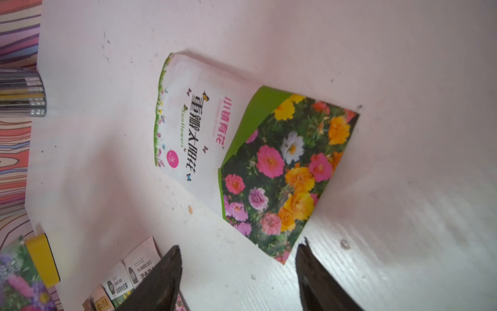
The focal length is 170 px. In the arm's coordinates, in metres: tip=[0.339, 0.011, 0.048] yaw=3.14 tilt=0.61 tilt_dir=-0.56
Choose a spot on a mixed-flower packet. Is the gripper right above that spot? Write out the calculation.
Mixed-flower packet: at (255, 161)
Going straight down, the gripper lands at: (268, 221)
Gap right in the picture ≈ -0.009 m
Gap up in the picture ≈ 0.041 m
Picture right, in the arm's axes = (cos(yaw), sin(yaw)) = (cos(3.14), sin(3.14)) = (-1.000, 0.002)
Picture up, in the arm's axes = (-sin(yaw), cos(yaw)) = (-0.002, -1.000)
Move = gap right · picture right + gap up · picture up = -0.009 · (-1.000, 0.002) + 0.041 · (-0.002, -1.000) = (0.009, -0.041) m
Goal = tip + move = (0.339, 0.011) + (0.009, -0.041) = (0.348, -0.030) m
Length of the move = √(0.009² + (-0.041)²) = 0.042 m
Lined up (within 0.02 m)? 0.042 ≥ 0.02, so no
